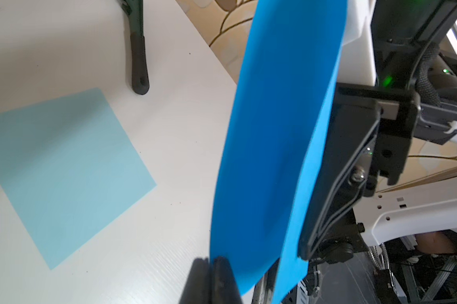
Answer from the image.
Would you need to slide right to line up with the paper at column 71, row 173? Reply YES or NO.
NO
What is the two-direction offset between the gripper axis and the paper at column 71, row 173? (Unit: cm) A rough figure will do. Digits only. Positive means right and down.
(-15, 9)
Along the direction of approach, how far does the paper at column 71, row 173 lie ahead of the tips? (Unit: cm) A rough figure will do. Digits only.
16
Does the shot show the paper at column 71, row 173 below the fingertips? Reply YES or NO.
NO
